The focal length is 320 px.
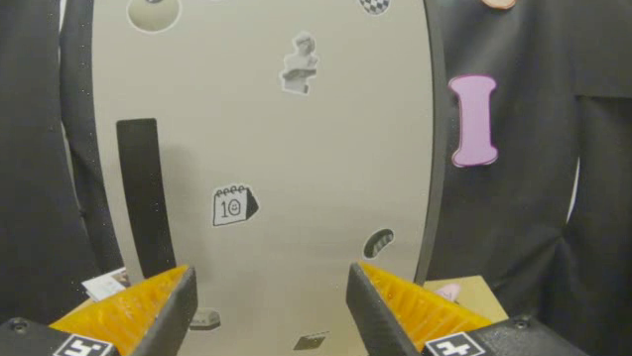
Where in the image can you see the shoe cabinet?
[272,112]

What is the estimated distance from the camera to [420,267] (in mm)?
429

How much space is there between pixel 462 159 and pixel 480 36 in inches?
17.34

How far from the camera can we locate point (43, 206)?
795 millimetres

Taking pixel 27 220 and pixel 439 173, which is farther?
pixel 27 220

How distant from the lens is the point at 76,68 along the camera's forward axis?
2.735 ft

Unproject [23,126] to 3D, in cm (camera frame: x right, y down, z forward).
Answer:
(-94.8, -16.4, 70.2)

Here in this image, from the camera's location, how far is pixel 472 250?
978mm

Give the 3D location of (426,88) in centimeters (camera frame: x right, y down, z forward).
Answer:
(13.4, -11.6, 34.9)

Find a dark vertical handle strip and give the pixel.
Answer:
(144, 196)

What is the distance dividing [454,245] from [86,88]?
140.3 centimetres

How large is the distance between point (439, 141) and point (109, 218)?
42.88 inches

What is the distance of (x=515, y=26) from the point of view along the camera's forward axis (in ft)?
2.522

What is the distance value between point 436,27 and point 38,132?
3.818ft

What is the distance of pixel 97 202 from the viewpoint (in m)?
0.954

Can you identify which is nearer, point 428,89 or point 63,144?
point 428,89

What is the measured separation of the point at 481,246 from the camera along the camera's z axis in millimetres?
971

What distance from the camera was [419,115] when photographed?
1.155 feet
